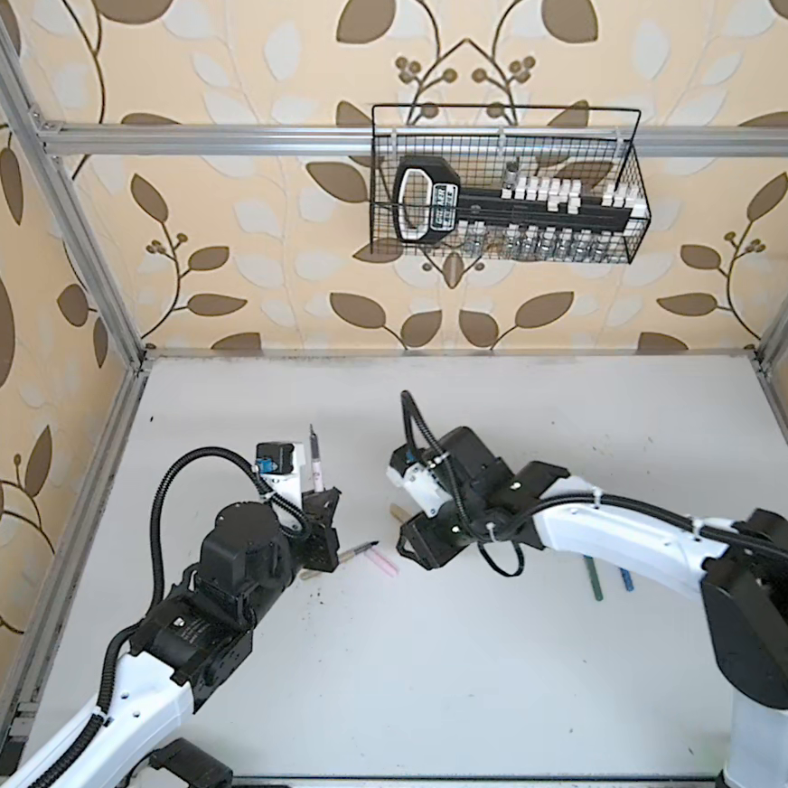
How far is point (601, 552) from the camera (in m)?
0.581
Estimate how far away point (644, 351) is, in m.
1.251
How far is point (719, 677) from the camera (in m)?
0.532
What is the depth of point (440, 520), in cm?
79.5
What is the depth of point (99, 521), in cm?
102.7
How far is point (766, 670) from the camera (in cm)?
48.1
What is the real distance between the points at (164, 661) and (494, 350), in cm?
86.9
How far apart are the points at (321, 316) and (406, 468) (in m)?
0.488
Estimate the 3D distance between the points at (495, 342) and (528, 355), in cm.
6.6
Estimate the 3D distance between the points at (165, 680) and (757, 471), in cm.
92.9
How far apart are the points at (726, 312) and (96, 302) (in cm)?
110.3
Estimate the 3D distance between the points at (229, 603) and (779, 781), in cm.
52.1
